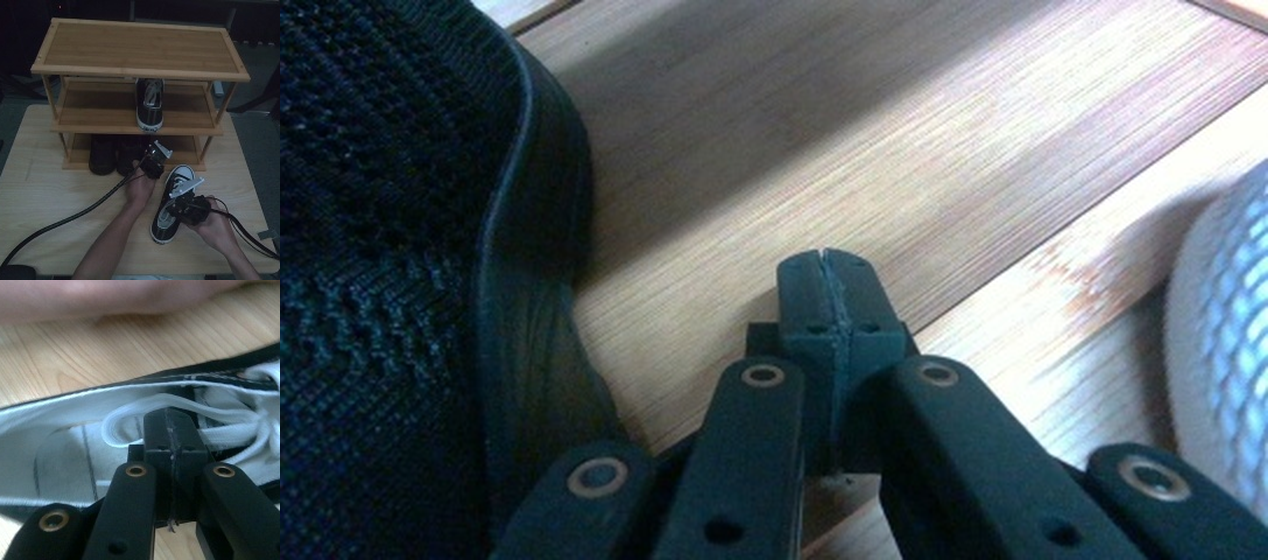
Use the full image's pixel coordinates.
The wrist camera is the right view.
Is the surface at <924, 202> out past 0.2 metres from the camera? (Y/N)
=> N
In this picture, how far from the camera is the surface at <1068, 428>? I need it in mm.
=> about 99 millimetres
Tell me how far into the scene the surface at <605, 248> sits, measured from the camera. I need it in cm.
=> about 14.0 centimetres
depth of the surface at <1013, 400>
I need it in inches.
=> about 4.0 inches
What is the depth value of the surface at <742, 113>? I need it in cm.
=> about 15.5 centimetres
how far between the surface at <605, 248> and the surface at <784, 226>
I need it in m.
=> about 0.051 metres
